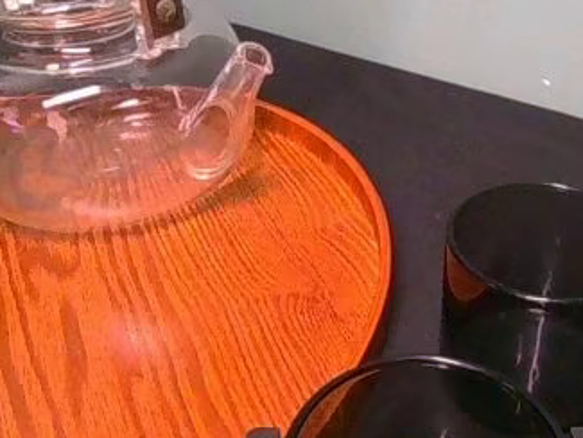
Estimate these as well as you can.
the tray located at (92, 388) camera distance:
25.4 cm
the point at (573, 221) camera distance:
23.4 cm
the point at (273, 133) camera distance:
39.5 cm
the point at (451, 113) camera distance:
41.1 cm
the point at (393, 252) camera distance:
30.6 cm
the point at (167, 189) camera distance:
31.6 cm
